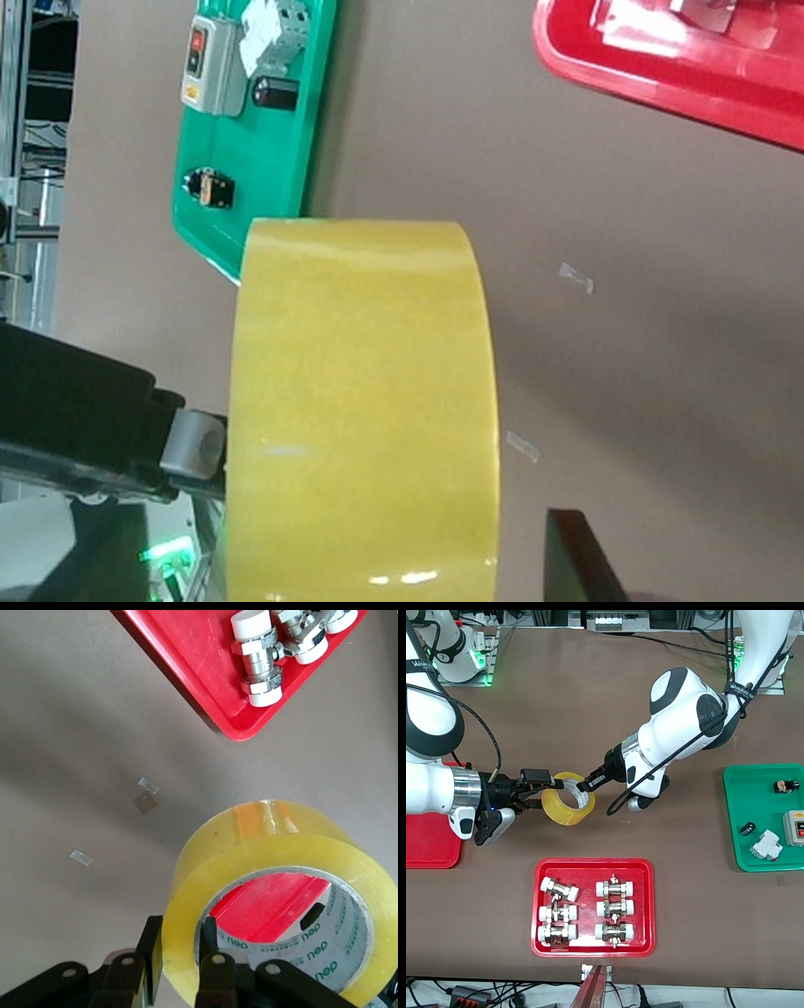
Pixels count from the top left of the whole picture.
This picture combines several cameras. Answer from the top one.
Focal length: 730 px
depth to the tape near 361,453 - 146 millimeters.
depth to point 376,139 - 619 millimeters.
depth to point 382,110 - 610 millimeters.
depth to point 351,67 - 640 millimeters.
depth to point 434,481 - 146 millimeters.
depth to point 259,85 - 660 millimeters.
